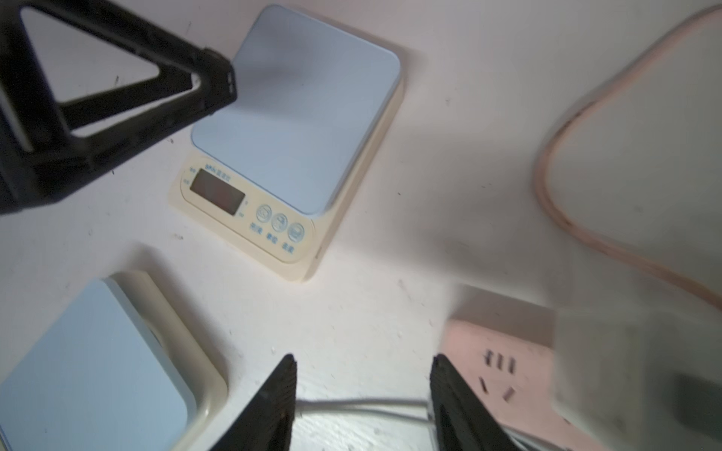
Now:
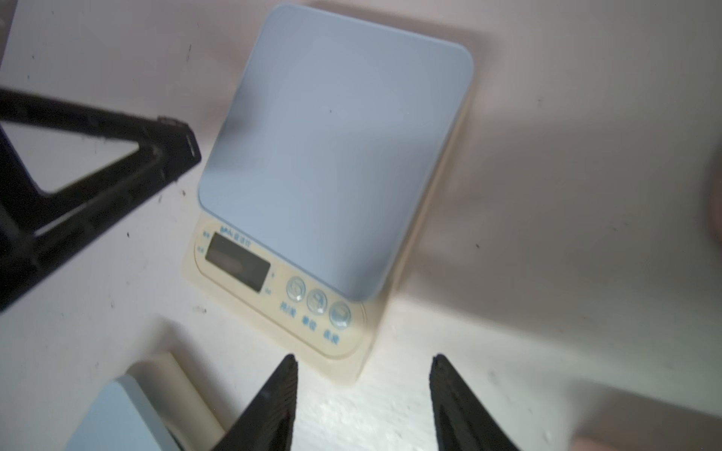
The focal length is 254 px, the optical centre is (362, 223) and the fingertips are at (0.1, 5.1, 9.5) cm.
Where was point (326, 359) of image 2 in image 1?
[282, 264]
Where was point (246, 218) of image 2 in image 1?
[231, 155]
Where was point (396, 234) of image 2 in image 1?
[342, 172]
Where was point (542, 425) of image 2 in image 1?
[429, 314]
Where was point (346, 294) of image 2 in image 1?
[304, 212]
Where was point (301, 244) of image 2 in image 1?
[273, 176]
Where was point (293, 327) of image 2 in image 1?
[258, 241]
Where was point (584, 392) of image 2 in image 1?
[456, 290]
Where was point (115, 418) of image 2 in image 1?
[98, 309]
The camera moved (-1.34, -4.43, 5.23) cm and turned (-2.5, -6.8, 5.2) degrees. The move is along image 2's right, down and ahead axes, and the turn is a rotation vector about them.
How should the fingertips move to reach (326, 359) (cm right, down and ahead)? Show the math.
In image 1: (282, 264)
Lens distortion: small
With the camera's turn undone = (282, 264) rotated by (2.5, 6.8, -5.2) degrees = (318, 257)
Shift in y = 257 - 359 = -102 px
Pixels from centre = 257 - 223 = 34 px
Depth = (focal length * move down - pixels from centre * move ahead) / shift = (254 * (-4.43) - 34 * 5.23) / (-102) = (-1125.22 - 177.82) / (-102) = -1303.04 / (-102) = 12.8 cm
Right of the camera ~ -1.8 cm
Down from the camera ~ 6.4 cm
From the fingertips = (right, down, depth) - fingertips = (-1.8, 6.4, 12.8) - (0.1, 5.1, 9.5) = (-1.9, 1.3, 3.3) cm
If I closed now, would that point be between the fingertips? no
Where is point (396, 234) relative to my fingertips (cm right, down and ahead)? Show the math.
In image 1: (342, 172)
Lens distortion: small, but non-square pixels can throw off triangulation
Estimated depth ~ 11.9 cm
Right of the camera = (x - centre x) * depth / focal length = (396 - 362) * 11.9 / 254 = 1.6 cm
Down from the camera = (y - centre y) * depth / focal length = (234 - 223) * 11.9 / 254 = 0.5 cm
From the fingertips = (right, down, depth) - fingertips = (1.6, 0.5, 11.9) - (0.1, 5.1, 9.5) = (1.5, -4.6, 2.4) cm
If I closed now, would that point be between the fingertips? no
